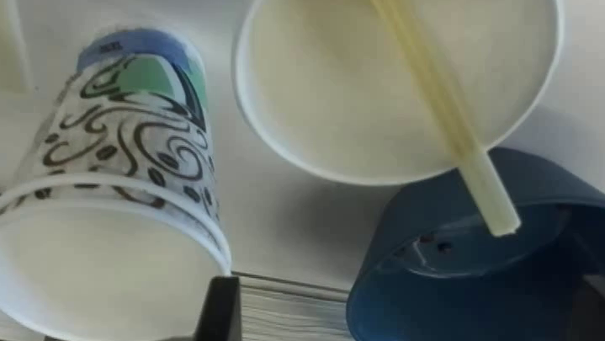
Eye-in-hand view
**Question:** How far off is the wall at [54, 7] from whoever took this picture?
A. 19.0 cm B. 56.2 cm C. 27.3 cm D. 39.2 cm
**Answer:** C.

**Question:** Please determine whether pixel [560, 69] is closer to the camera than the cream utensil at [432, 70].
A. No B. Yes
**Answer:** A.

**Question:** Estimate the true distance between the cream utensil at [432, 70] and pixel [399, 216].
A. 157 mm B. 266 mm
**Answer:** A.

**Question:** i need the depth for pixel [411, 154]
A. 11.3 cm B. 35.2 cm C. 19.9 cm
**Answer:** C.

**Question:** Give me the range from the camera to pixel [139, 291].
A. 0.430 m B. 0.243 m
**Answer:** B.

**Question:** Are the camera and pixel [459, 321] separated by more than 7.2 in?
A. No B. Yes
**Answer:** B.

